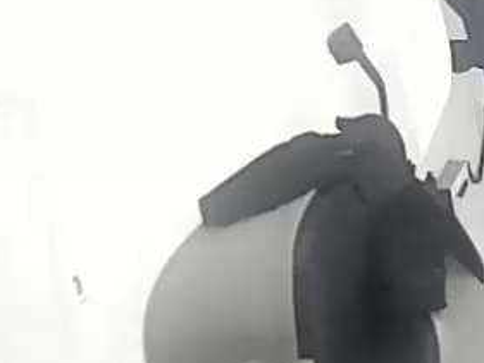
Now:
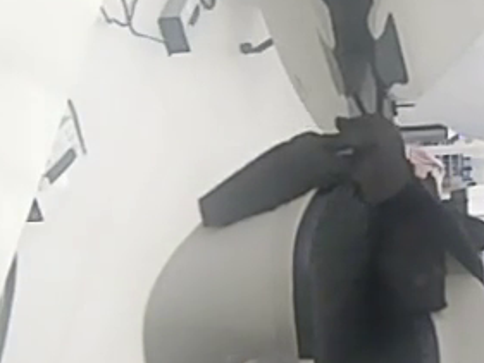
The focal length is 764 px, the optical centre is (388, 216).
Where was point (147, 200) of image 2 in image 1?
hidden
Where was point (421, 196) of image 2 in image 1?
on the gripper
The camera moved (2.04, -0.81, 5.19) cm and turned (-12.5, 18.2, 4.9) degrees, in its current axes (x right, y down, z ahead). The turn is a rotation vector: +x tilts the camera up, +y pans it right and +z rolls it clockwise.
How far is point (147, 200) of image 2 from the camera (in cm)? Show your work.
In image 1: hidden, so can't triangulate
Depth by eye ~ 223.2 cm
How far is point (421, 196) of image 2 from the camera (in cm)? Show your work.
In image 1: it moves with the camera, so can't triangulate
Depth by eye ~ 13.0 cm
